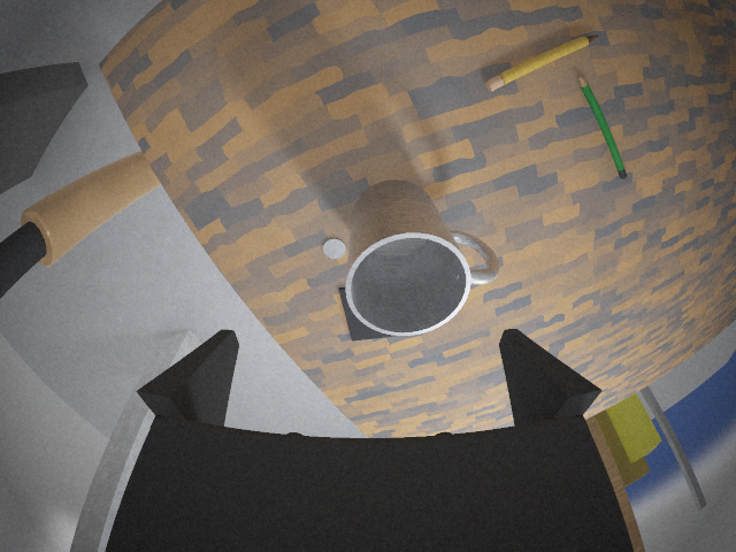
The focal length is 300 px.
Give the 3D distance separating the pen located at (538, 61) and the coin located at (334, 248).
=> Around 9.6 inches.
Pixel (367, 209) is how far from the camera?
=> Around 8.1 inches.
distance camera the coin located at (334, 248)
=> Around 10.8 inches.
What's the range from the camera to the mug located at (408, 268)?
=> Around 10.1 inches.
